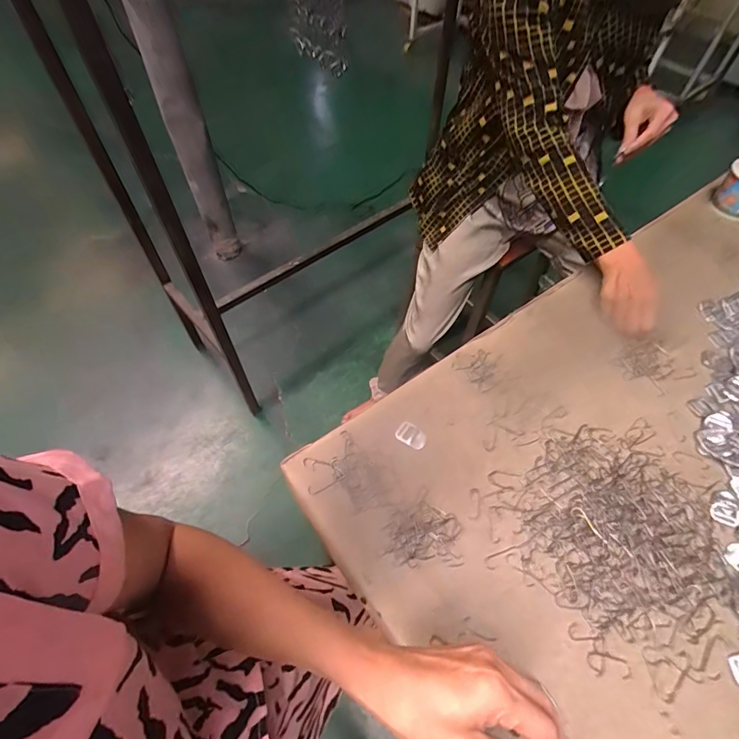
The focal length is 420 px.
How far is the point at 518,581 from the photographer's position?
17.55 inches

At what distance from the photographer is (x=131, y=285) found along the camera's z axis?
154.3cm

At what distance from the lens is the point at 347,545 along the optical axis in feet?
1.507

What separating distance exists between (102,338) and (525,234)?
1.581 m

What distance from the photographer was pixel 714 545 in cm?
46.9

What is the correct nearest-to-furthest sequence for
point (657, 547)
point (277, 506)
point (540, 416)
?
point (657, 547) < point (540, 416) < point (277, 506)

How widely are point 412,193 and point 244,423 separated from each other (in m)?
0.878

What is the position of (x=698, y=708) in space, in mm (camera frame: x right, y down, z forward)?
(307, 317, 389)

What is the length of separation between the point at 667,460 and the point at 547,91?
56.2 centimetres

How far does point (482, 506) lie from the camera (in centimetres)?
48.7

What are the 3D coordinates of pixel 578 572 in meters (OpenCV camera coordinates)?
(0.226, 0.219, 0.450)

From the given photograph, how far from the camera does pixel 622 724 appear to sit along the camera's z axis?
382 mm

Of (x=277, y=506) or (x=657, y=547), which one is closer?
(x=657, y=547)

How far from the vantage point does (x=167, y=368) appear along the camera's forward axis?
161.9 centimetres

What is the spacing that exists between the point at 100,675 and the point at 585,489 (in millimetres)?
490

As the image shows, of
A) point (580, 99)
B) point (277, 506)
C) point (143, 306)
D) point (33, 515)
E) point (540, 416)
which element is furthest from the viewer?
point (143, 306)

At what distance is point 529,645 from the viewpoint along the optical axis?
41.5cm

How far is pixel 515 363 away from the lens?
0.601 meters

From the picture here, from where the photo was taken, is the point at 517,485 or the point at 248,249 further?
the point at 248,249

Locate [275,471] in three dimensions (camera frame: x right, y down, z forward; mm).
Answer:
(-298, 323, 1317)

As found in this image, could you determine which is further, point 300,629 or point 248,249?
point 248,249

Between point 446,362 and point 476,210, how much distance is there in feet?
1.532

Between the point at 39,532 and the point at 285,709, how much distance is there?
0.358 meters
